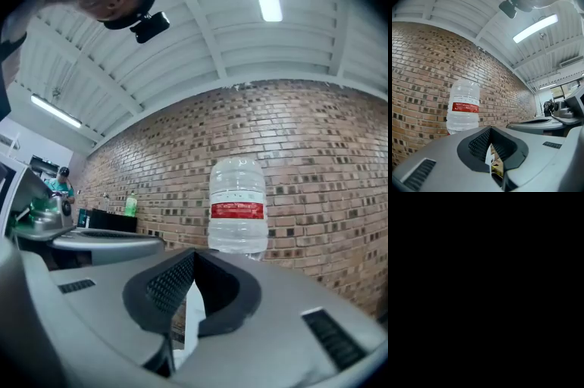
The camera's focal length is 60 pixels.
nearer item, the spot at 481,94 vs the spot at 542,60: the spot at 481,94
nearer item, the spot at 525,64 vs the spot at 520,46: the spot at 520,46
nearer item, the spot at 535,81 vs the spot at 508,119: the spot at 508,119
